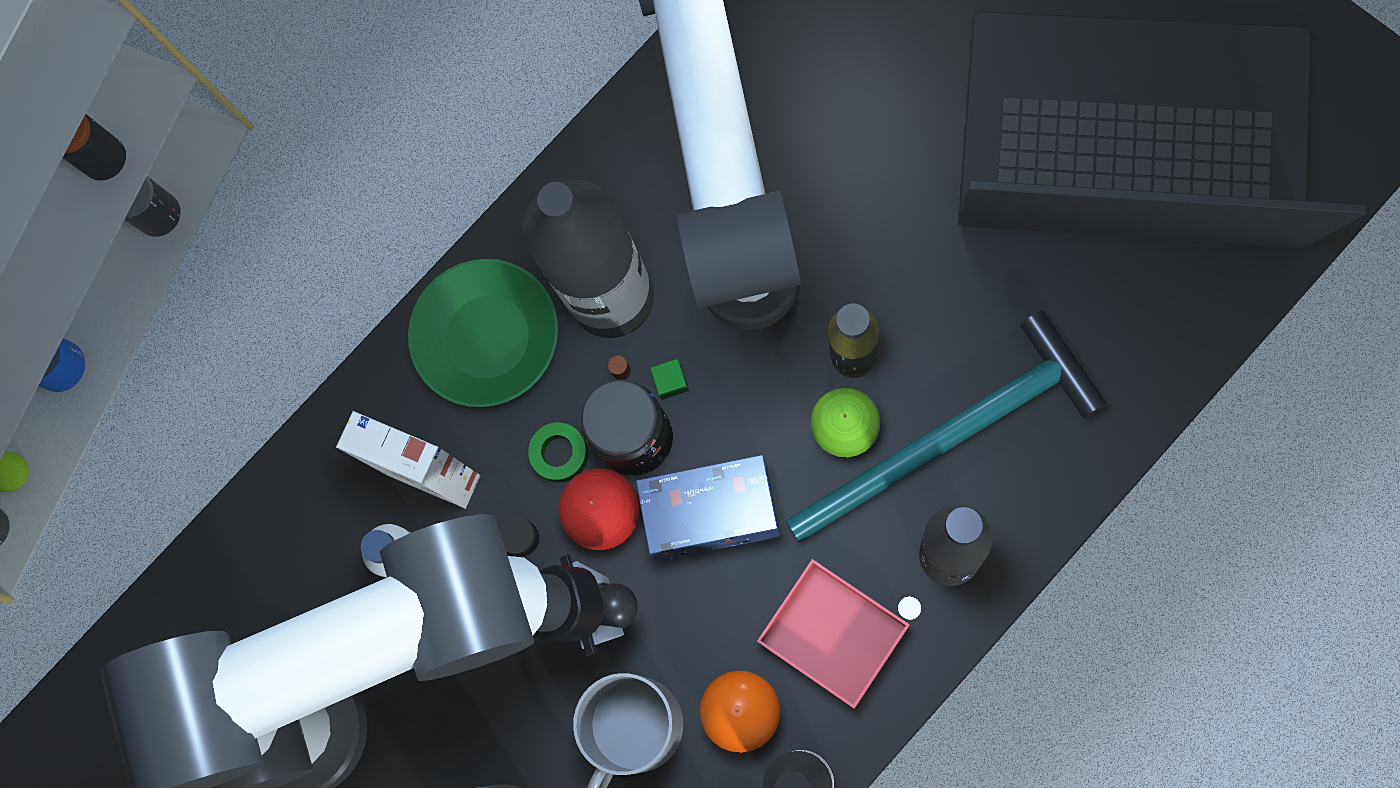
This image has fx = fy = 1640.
Question: In terms of distance from the camera, by what margin does pixel column 1113, row 572 exceed the bottle at column 853, row 341?
Answer: 0.8 meters

Question: In terms of distance from the camera, by what margin does pixel column 226, row 246 exceed the cap at column 519, row 536?
Answer: 1.0 meters

Question: What's the spatial distance between pixel column 1246, row 522 and the bottle at column 853, row 341?
Answer: 1.1 meters

